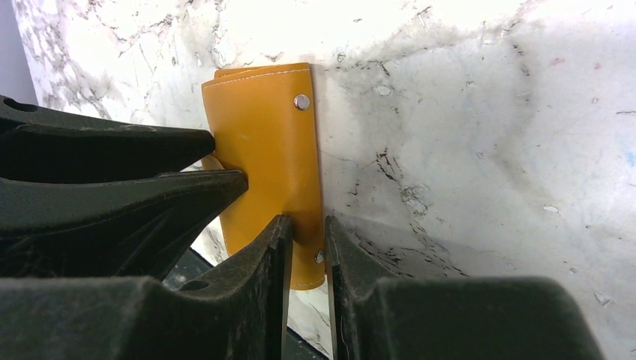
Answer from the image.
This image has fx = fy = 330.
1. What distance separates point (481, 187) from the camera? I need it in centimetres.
10.6 centimetres
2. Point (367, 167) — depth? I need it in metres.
0.134 metres
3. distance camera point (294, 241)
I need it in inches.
5.9 inches
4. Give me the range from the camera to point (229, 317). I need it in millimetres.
51 millimetres
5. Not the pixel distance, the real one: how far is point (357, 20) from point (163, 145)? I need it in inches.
4.2 inches
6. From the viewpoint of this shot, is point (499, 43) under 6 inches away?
Yes
